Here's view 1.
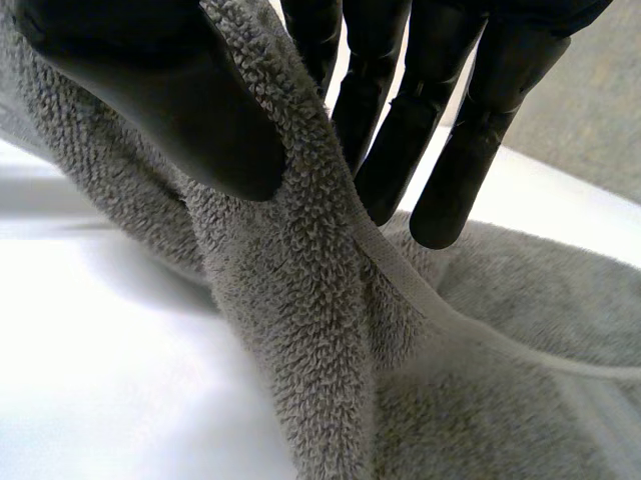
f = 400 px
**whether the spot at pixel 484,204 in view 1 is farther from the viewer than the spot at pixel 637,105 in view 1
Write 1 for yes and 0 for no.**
0

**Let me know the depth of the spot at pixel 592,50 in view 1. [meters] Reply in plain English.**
Around 0.58 m.

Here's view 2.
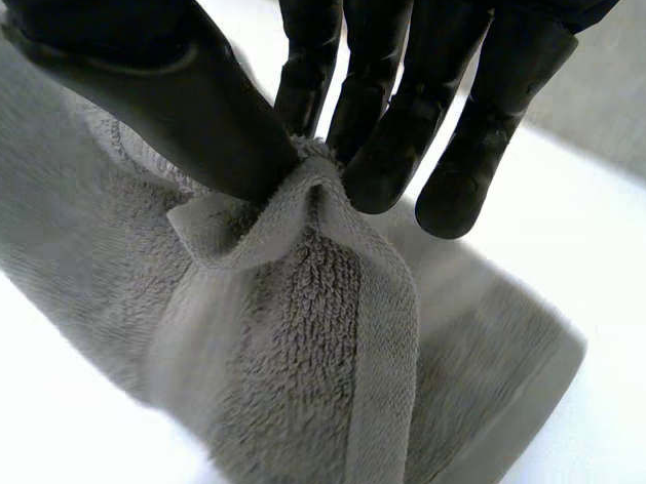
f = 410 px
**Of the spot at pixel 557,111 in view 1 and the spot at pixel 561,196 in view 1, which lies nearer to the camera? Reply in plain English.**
The spot at pixel 561,196 in view 1, I think.

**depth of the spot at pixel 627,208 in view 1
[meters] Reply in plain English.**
Approximately 0.52 m.

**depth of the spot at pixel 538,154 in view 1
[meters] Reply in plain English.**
0.67 m from the camera.

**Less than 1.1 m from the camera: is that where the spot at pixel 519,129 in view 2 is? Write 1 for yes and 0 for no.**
1

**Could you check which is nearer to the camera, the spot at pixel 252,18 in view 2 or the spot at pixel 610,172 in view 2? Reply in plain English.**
The spot at pixel 610,172 in view 2, it seems.

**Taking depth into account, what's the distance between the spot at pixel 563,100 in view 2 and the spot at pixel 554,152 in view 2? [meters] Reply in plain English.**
My estimate is 0.08 m.

